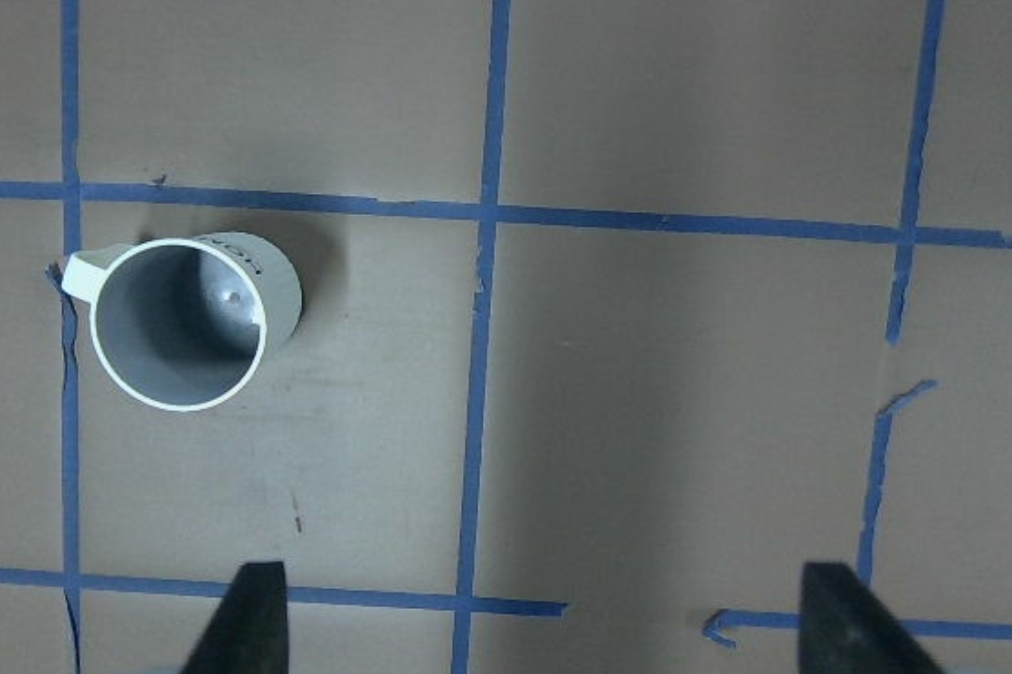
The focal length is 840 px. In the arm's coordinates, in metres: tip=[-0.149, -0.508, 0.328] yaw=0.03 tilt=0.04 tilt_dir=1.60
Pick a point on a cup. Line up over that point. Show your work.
Cup: pixel (189, 313)
Going straight down, the gripper lands at: (498, 337)
Gap right in the picture ≈ -0.180 m
Gap up in the picture ≈ 0.018 m
Picture right, in the arm's axes = (cos(yaw), sin(yaw)) = (cos(0.03), sin(0.03)) = (1.000, 0.030)
Picture up, in the arm's axes = (-sin(yaw), cos(yaw)) = (-0.030, 1.000)
Move = gap right × picture right + gap up × picture up = -0.180 × (1.000, 0.030) + 0.018 × (-0.030, 1.000) = (-0.181, 0.013) m
New position = tip + move = (-0.149, -0.508) + (-0.181, 0.013) = (-0.330, -0.495) m
Distance to move = √((-0.181)² + 0.013²) = 0.181 m
Lined up already (within 0.02 m)? 0.181 ≥ 0.02, so no
